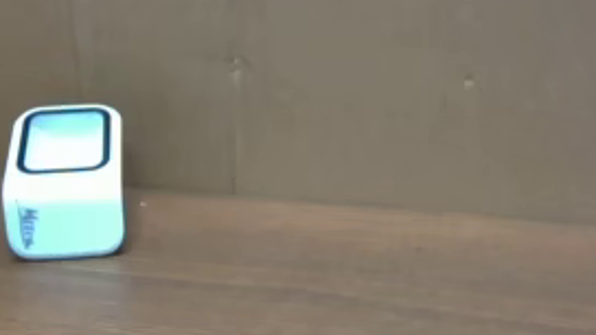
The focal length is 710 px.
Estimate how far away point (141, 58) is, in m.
0.63
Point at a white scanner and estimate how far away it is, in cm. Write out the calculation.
Pixel: (64, 195)
Edges: (3, 182), (121, 182)
Size in pixels = 121 − 3 = 118 px
Real size ≈ 8.9 cm
Depth = focal length × real size ÷ size in pixels = 710 × 8.9 ÷ 118 = 53.6 cm
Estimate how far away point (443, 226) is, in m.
0.59
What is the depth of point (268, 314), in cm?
47.8
